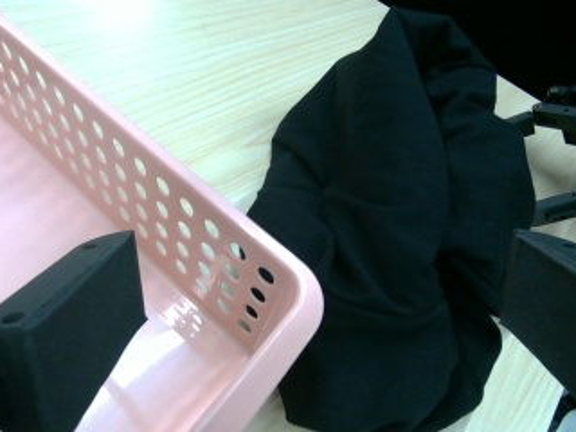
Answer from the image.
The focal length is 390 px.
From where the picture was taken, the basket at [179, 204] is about 6.6 in away.
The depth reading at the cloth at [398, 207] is 6.7 in.
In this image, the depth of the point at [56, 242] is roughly 8.4 in.
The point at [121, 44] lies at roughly 13.4 in from the camera.
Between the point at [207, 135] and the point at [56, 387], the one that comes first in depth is the point at [56, 387].
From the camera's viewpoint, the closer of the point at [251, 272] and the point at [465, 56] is the point at [251, 272].
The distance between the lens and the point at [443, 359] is 6.7 in.
